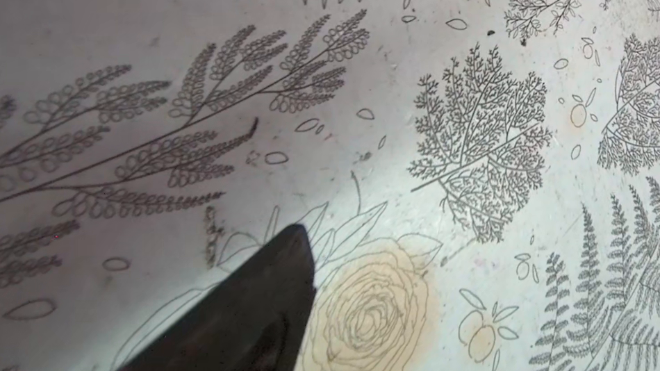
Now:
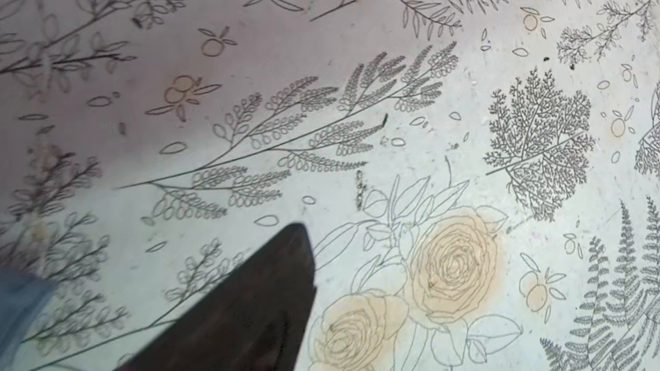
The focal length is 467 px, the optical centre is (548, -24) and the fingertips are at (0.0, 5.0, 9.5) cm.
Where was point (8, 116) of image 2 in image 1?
out of view
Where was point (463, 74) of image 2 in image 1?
[377, 55]
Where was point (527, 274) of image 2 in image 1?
[469, 315]
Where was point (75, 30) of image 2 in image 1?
out of view
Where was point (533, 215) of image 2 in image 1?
[476, 236]
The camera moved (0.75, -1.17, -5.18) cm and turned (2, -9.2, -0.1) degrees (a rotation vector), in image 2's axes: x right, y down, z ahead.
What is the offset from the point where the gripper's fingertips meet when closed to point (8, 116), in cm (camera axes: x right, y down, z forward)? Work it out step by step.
In image 1: out of view, so can't triangulate
Estimated depth: about 12.9 cm
Right of the camera: about -15.0 cm
Down from the camera: about 3.6 cm
Offset = (right, down, depth) - fingertips = (-15.0, 3.6, 12.9) - (0.0, 5.0, 9.5) = (-15.0, -1.4, 3.4) cm
Is that point where the fingertips would close? no
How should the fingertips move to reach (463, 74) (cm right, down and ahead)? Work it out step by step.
In image 1: (377, 55)
Lens distortion: small
Without the rotation = (377, 55) rotated by (-2, 9.2, 0.1) degrees = (457, 68)
Parallax in x = 457 - 463 = -6 px, too small to triangulate
Estimated depth: about 20.0 cm
Right of the camera: about -3.6 cm
Down from the camera: about 3.9 cm
Offset = (right, down, depth) - fingertips = (-3.6, 3.9, 20.0) - (0.0, 5.0, 9.5) = (-3.6, -1.1, 10.5) cm
Is that point where the fingertips would close? no
